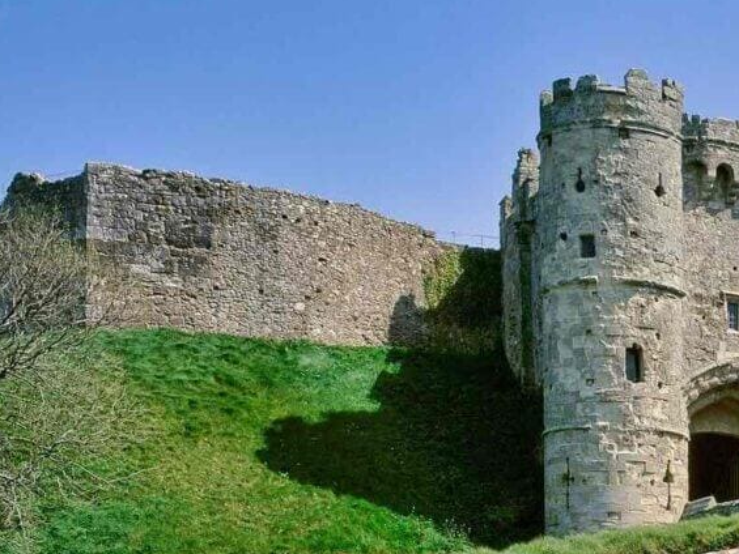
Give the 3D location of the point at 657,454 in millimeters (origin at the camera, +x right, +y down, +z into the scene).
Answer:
(5451, 3357, 37116)

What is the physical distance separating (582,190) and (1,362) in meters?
12.0

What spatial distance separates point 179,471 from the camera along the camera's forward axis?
36.4 m

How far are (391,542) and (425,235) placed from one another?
13081 mm

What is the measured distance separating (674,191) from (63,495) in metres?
13.9

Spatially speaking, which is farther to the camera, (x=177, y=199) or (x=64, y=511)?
(x=177, y=199)

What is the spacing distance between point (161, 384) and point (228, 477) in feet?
12.6

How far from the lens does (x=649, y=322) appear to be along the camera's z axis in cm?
3805

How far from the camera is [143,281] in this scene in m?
42.4

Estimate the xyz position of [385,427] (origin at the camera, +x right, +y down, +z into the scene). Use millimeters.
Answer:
(325, 3124, 40534)

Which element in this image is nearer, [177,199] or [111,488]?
[111,488]

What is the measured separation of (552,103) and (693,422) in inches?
282

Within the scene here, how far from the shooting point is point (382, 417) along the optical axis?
135 ft

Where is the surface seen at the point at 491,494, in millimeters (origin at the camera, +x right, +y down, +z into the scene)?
(2417, 4327, 38936)

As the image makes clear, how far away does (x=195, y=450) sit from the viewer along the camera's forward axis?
37.5m

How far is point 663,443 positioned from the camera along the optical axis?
3737 cm

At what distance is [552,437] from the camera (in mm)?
37464

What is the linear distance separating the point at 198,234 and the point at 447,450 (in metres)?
7.56

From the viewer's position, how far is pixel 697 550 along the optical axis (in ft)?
65.9

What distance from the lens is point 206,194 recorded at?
142 feet

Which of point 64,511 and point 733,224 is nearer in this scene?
point 64,511
